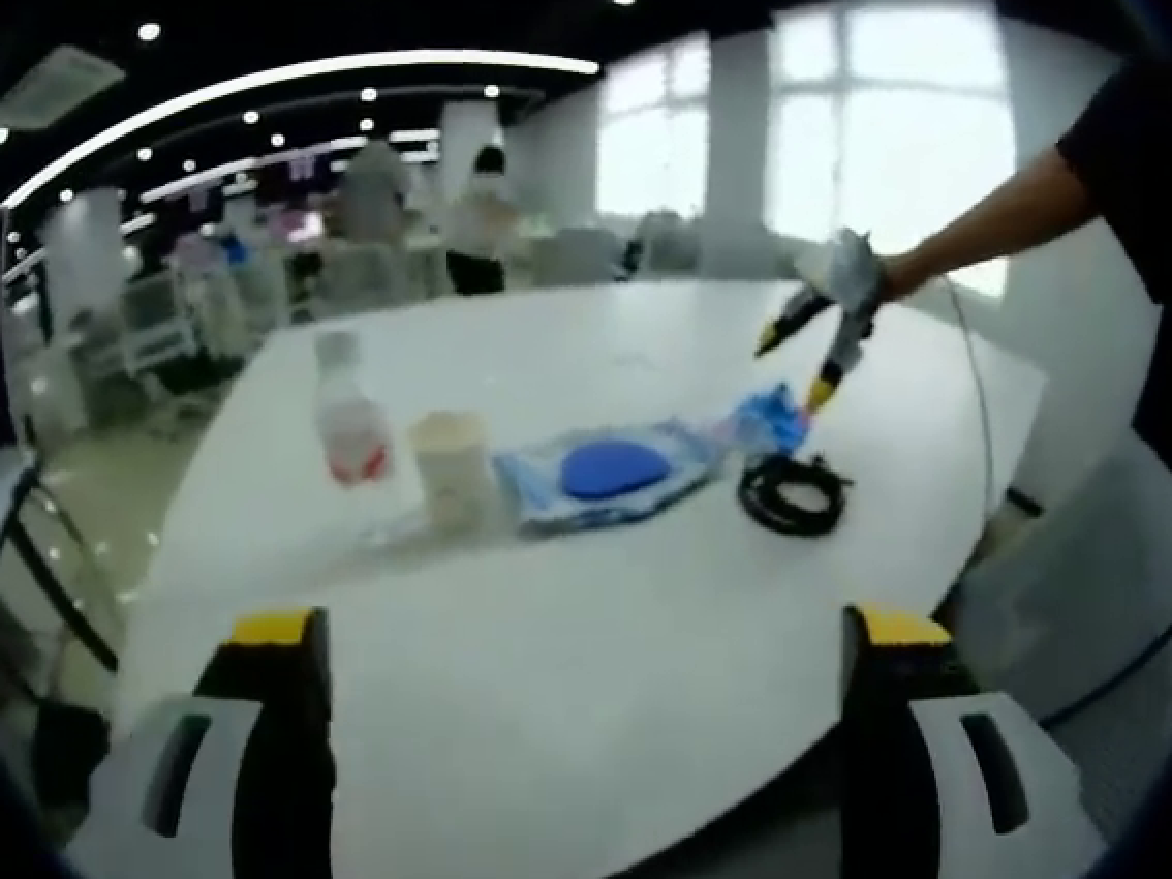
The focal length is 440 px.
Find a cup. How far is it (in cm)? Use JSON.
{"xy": [449, 441], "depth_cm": 31.9}
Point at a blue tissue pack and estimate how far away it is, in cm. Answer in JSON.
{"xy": [569, 482], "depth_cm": 39.2}
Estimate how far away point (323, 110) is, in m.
3.718
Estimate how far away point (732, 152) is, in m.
2.664
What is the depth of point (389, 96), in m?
3.765
